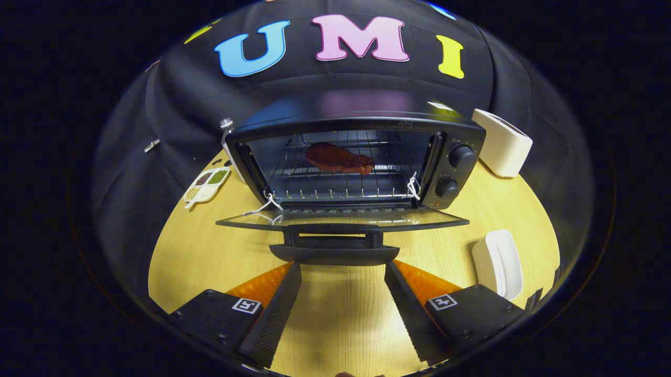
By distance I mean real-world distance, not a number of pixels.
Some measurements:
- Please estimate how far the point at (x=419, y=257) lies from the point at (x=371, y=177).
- 18.8cm
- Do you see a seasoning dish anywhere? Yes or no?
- yes
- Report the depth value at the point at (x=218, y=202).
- 34.8cm
